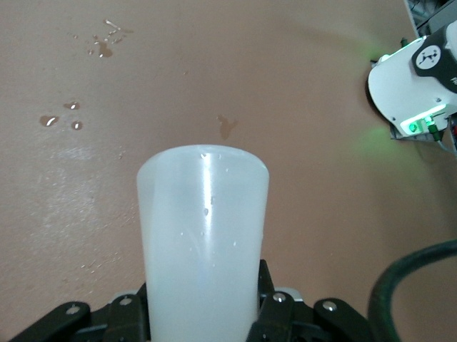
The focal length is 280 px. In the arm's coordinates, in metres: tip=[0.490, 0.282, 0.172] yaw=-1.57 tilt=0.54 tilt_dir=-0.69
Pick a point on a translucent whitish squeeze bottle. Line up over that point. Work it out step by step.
Translucent whitish squeeze bottle: pixel (203, 234)
Spot straight below the gripper: (211, 272)
Gap right in the image ≈ -0.021 m
Gap up in the image ≈ 0.019 m
Image right, in the arm's axes = (cos(yaw), sin(yaw)) = (cos(-1.57), sin(-1.57)) = (0.001, -1.000)
Image up, in the arm's axes = (-sin(yaw), cos(yaw)) = (1.000, 0.001)
Move = gap right · image right + gap up · image up = -0.021 · (0.001, -1.000) + 0.019 · (1.000, 0.001) = (0.019, 0.021) m
Target = tip + move = (0.490, 0.282) + (0.019, 0.021) = (0.509, 0.303) m
Distance to move = √(0.019² + 0.021²) = 0.028 m
Lined up before the move (within 0.02 m)? 0.028 ≥ 0.02, so no
